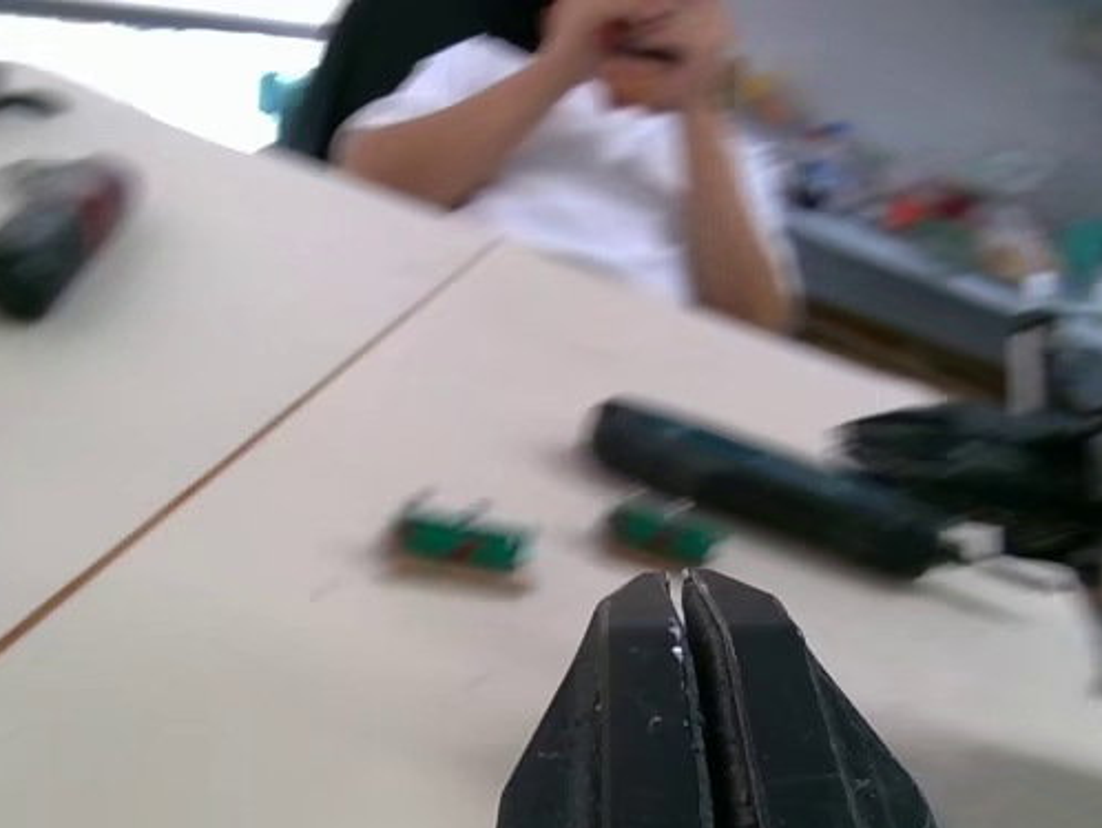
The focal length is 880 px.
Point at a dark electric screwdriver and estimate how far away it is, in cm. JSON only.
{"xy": [906, 532], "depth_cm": 38.9}
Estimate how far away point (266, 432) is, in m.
0.344
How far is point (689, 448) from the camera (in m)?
0.386
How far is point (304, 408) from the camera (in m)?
0.366
